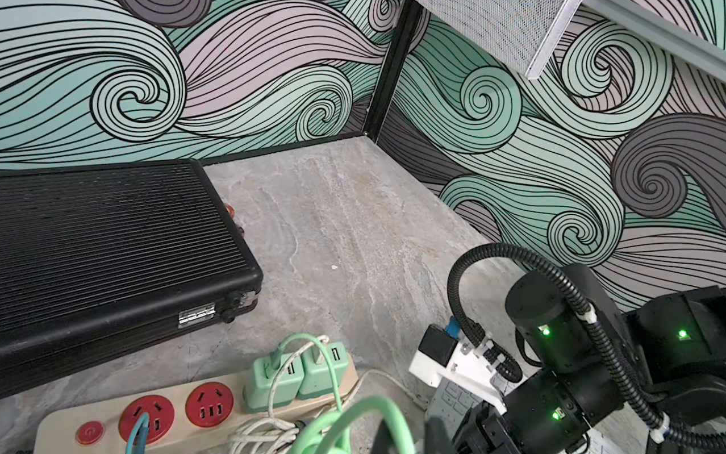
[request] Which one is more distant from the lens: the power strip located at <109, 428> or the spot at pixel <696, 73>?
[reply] the spot at pixel <696, 73>
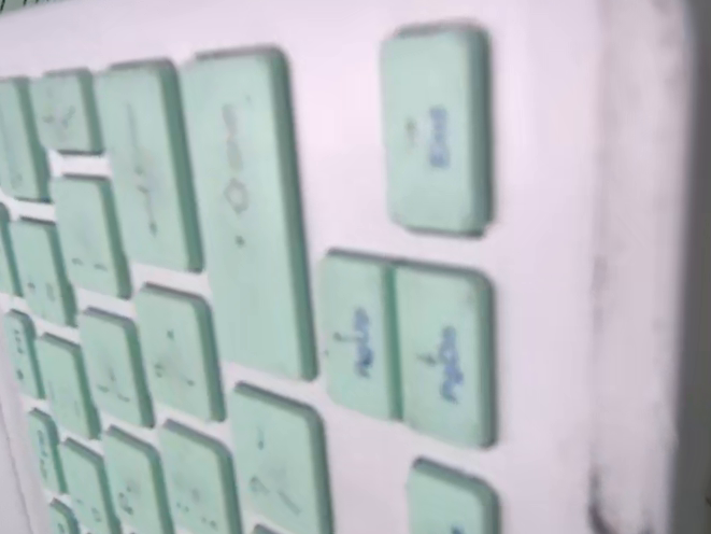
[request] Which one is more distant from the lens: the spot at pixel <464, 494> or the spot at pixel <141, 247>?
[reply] the spot at pixel <141, 247>
